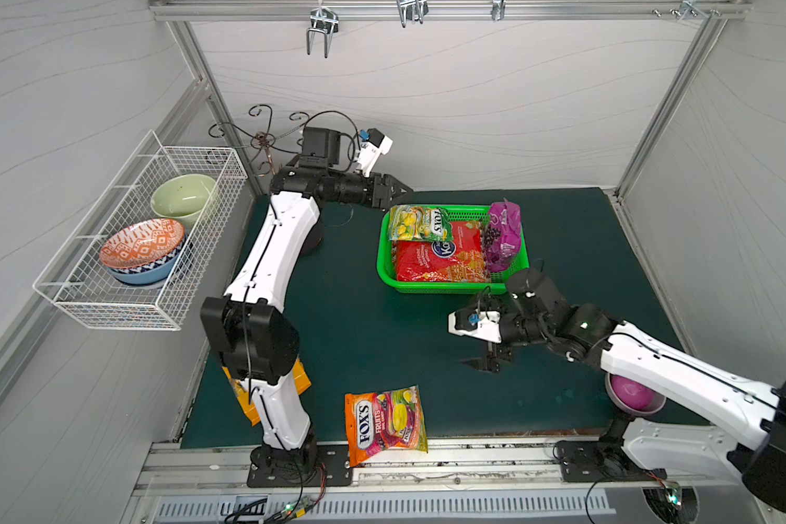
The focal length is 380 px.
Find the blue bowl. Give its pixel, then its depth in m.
(155, 270), 0.582 m
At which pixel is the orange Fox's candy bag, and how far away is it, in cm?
(377, 422), 78.2 cm
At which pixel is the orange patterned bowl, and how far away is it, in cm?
(135, 243), 64.2 cm
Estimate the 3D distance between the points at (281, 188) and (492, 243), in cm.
59.1
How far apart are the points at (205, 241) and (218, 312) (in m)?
0.262
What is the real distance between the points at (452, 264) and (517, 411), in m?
0.360
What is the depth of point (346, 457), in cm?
75.7
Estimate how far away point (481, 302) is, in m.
0.700
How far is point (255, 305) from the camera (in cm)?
47.3
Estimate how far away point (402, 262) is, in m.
0.957
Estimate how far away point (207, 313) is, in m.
0.469
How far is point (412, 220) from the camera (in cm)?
101.2
